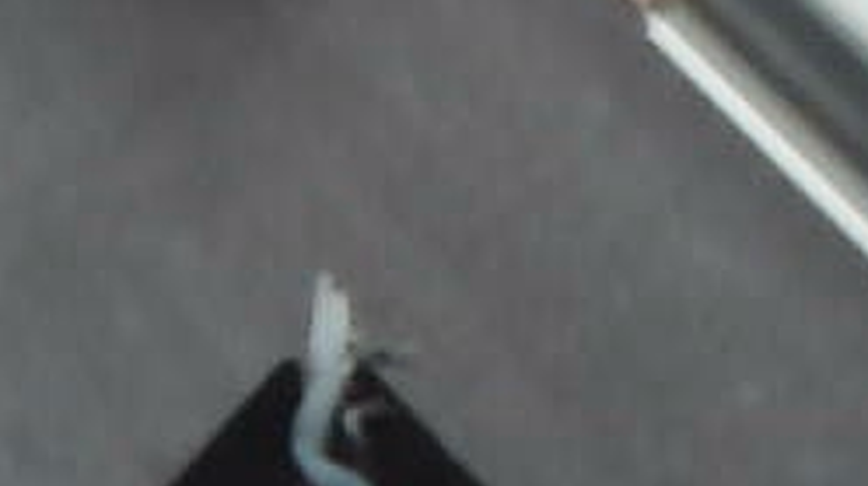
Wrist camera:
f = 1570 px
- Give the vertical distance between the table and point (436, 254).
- 0.000 metres
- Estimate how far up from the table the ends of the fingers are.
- 0.300 metres
